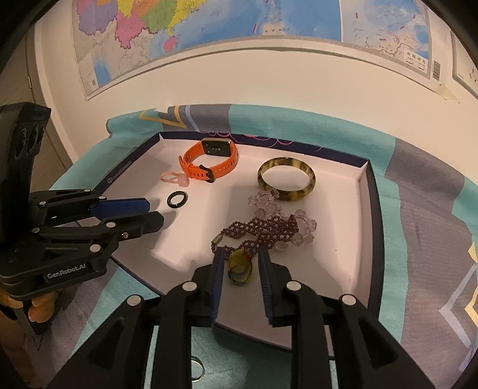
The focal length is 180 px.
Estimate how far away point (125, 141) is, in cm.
34.4
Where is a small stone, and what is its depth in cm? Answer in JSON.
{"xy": [281, 246], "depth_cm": 13.7}
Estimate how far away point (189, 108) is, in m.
0.29
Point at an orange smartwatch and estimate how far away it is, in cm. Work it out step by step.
Position in the image: (209, 146)
Opposite edges: (187, 175), (234, 143)
Apparent span = √((234 − 187)² + (175 − 143)²) = 57 px
Actual span ≈ 6.7 cm
Distance from the camera = focal length × actual span ÷ apparent span = 180 × 6.7 ÷ 57 = 21.2 cm
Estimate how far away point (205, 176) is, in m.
0.19
